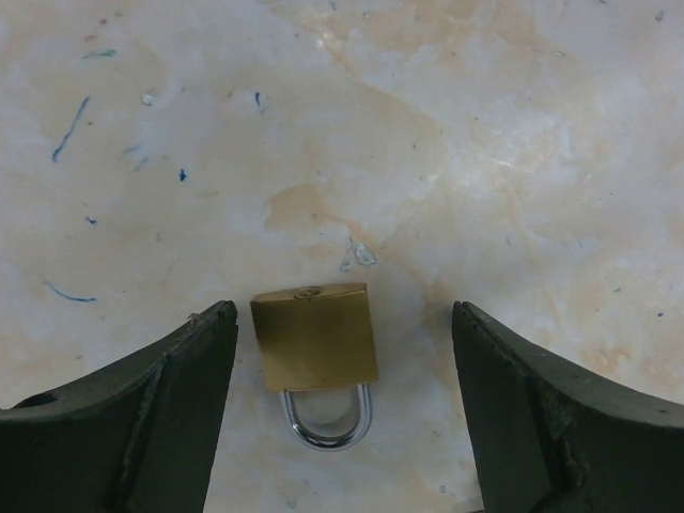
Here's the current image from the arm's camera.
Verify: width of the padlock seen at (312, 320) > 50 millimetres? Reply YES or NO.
NO
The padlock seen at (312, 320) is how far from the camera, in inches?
That's 5.7 inches.
